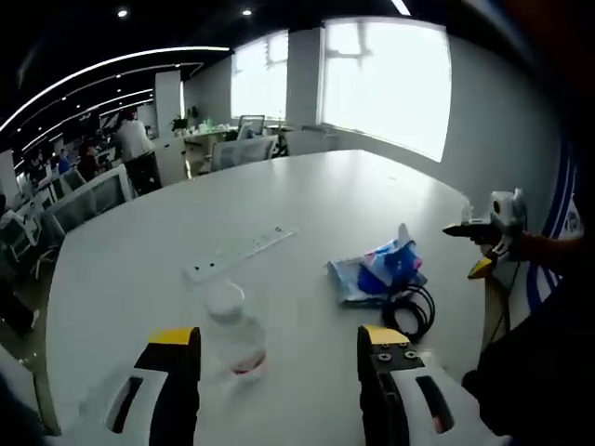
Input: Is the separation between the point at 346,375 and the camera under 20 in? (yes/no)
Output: Yes.
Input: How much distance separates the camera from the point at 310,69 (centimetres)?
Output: 206.8 cm.
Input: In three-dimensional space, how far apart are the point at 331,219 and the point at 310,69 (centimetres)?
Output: 279.7 cm.
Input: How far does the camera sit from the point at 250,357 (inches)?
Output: 6.6 in.
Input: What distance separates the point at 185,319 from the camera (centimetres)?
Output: 30.7 cm.
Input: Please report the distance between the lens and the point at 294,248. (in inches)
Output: 18.1 in.
